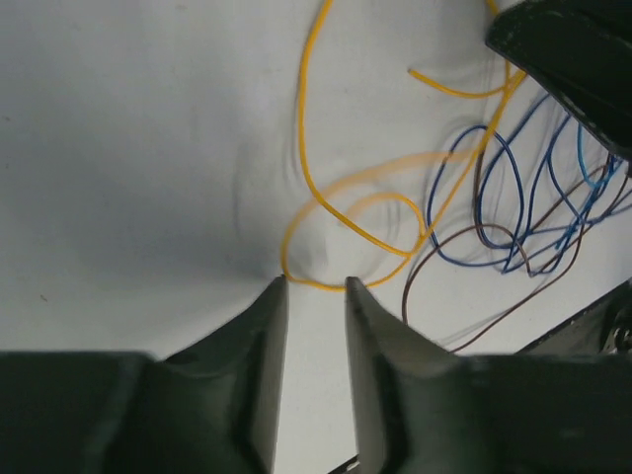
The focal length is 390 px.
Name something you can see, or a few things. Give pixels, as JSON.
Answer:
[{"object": "orange cable", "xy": [301, 128]}]

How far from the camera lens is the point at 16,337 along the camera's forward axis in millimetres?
114

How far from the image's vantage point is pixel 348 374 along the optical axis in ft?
0.68

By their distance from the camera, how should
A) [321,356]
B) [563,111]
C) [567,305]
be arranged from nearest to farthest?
[321,356] < [563,111] < [567,305]

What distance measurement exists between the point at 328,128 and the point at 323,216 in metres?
0.04

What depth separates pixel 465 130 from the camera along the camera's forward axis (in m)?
0.18

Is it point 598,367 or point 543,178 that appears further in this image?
point 543,178

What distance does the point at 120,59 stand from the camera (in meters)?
0.10

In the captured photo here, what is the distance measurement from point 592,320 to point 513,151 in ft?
0.86

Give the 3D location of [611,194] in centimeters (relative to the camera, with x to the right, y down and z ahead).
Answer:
(21.9, -3.4, 28.6)

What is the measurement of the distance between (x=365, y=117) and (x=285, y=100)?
3.5 centimetres

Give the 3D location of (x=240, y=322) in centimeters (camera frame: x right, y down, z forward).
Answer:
(-2.0, 2.1, 9.9)

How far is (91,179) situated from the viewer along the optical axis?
0.11 metres

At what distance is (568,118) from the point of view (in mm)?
212

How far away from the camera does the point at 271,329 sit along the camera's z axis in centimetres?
9.8

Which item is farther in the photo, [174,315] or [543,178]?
[543,178]

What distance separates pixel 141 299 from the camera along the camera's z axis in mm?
130

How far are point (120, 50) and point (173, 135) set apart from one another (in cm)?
2.5
